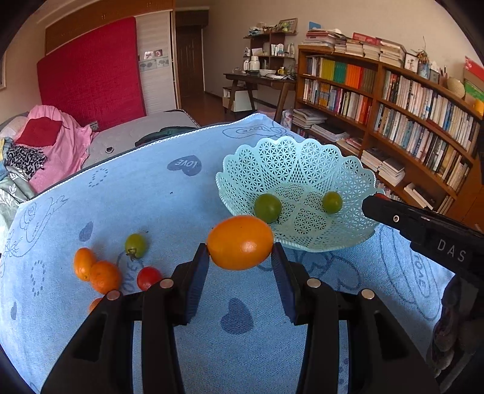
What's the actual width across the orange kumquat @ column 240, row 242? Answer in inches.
Around 1.6 in
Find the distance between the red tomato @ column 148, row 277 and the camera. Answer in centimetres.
Around 15.6 cm
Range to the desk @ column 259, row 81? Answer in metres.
Around 1.568 m
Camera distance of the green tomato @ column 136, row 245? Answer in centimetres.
Around 18.4 cm
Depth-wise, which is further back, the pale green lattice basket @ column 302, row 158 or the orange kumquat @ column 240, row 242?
The pale green lattice basket
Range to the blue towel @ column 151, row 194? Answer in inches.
Around 10.8 in
